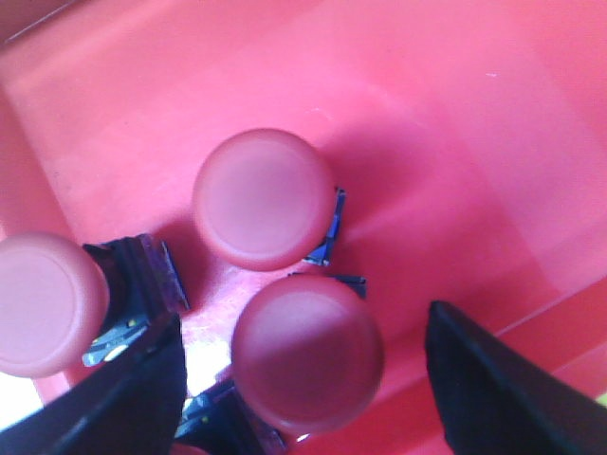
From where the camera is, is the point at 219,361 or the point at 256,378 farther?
the point at 219,361

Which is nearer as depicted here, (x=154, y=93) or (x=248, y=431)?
(x=248, y=431)

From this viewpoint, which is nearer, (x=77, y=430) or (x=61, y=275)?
(x=77, y=430)

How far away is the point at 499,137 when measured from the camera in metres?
0.19

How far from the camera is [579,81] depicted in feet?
0.62

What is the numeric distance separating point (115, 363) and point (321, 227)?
0.06 m

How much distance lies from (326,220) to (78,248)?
0.07 meters

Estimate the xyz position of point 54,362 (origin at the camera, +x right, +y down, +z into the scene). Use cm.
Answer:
(-6.3, 3.7, 12.1)

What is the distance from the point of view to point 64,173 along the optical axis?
0.21 metres

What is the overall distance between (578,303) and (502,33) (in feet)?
0.37

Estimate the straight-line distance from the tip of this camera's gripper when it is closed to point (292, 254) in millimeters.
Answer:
23

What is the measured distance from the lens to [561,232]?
0.18 metres

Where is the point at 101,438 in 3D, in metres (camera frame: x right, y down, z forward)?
(-0.030, 0.033, 0.070)

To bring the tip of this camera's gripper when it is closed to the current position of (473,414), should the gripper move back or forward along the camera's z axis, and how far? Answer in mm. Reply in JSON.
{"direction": "back", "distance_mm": 27}

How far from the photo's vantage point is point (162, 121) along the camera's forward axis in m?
0.20

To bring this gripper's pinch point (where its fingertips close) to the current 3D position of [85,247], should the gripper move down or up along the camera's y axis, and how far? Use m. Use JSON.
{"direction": "up", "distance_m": 0.022}

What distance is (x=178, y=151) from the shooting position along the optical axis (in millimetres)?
203

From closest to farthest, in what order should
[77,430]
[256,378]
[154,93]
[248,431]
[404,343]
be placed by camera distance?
[77,430]
[256,378]
[248,431]
[404,343]
[154,93]

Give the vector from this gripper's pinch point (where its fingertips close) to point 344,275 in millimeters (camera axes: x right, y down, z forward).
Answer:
(15, -8, 72)

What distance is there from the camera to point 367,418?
178 millimetres

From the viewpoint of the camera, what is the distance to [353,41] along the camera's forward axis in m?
0.20

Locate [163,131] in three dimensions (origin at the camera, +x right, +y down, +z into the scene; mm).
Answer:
(-60, -37, 205)

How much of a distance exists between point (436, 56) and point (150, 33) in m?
0.13

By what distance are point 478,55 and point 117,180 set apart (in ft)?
0.53

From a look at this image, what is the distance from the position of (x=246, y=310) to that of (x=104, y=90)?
14.1 centimetres

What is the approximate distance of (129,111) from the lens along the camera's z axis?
20.7cm

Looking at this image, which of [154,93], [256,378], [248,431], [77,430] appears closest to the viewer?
[77,430]
